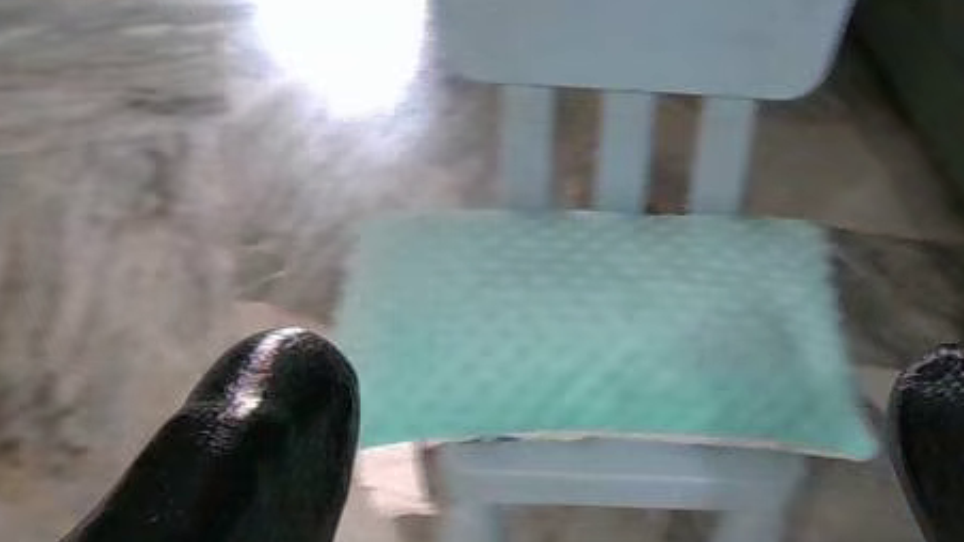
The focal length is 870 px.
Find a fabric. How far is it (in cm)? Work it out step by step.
Location: (491, 323)
Edges: (340, 325), (841, 338)
Size in the image = sqrt((841 - 340)^2 + (338 - 325)^2) = 501 px
Actual size: about 40.0 cm
Depth = focal length * actual size / size in the image = 870 * 40.0 / 501 = 69.5 cm
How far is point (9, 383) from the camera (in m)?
1.061
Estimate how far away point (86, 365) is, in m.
1.087
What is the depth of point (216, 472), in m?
0.072
